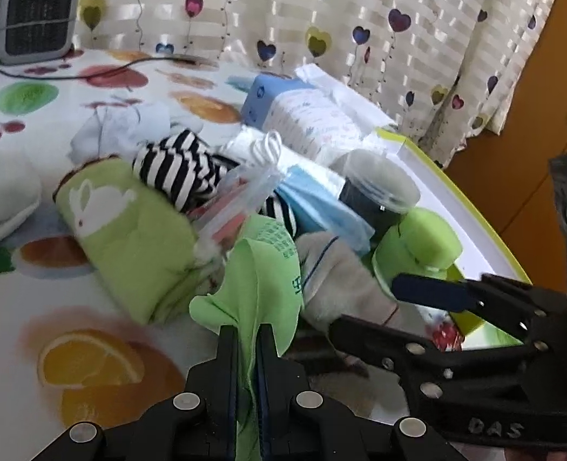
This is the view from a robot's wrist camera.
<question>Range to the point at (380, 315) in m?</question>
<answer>About 0.173 metres</answer>
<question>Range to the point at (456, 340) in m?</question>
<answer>About 0.247 metres</answer>
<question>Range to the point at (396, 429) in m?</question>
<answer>About 0.065 metres</answer>
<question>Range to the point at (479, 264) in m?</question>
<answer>About 0.351 metres</answer>
